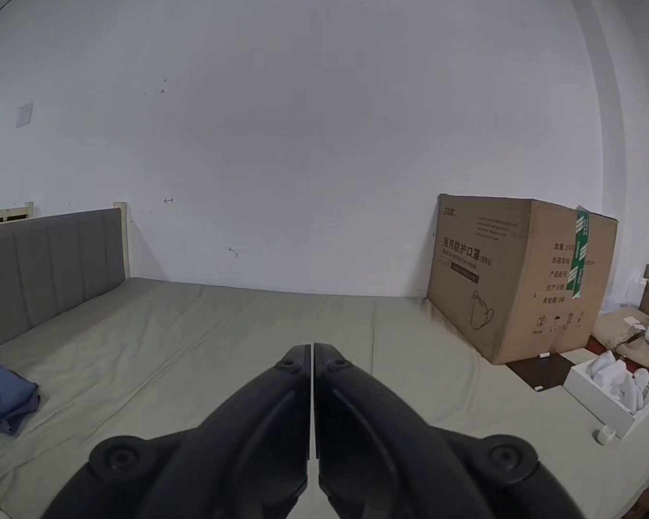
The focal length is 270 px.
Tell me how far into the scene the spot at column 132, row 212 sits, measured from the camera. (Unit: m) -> 1.103 m
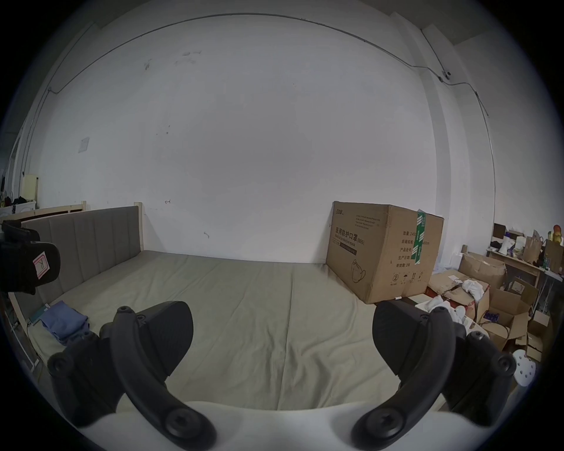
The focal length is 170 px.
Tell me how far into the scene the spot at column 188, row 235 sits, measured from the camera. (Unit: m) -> 1.107 m
